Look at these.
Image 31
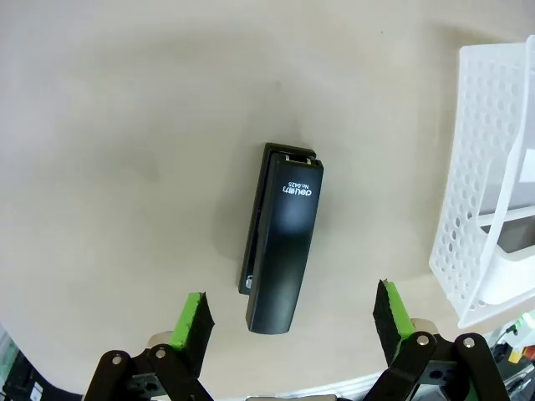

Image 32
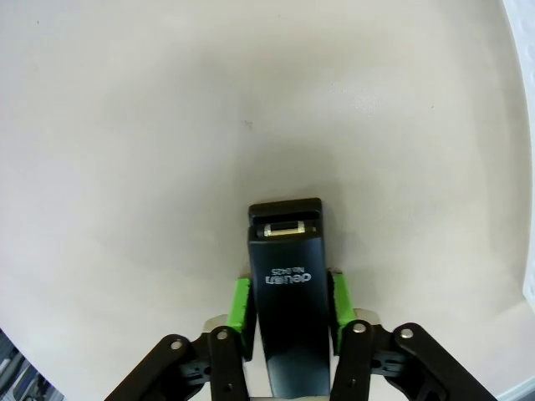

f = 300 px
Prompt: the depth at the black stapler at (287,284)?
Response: 11.7 cm

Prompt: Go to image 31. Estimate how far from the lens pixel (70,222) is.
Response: 19.1 cm

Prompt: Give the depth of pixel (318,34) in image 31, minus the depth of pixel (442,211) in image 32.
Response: 2.5 cm

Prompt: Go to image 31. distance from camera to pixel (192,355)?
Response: 10.4 cm

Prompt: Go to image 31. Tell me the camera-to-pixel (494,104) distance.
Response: 14.9 cm

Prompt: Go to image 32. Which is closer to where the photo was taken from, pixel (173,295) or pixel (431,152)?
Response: Pixel (431,152)

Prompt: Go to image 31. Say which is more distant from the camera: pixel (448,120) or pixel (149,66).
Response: Pixel (448,120)

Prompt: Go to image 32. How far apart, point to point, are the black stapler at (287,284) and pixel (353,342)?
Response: 3.5 cm

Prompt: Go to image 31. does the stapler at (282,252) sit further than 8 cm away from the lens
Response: Yes

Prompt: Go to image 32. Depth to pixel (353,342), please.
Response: 9.4 cm

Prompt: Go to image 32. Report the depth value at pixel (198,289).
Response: 16.0 cm

